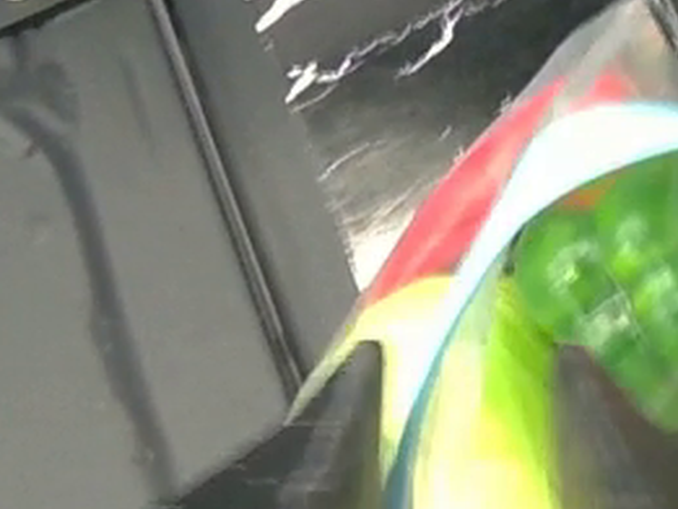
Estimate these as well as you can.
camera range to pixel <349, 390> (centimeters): 12.0
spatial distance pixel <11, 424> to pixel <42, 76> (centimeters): 13.9
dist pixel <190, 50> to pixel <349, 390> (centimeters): 32.0
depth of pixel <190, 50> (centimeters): 41.9
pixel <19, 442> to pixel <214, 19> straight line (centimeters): 17.9
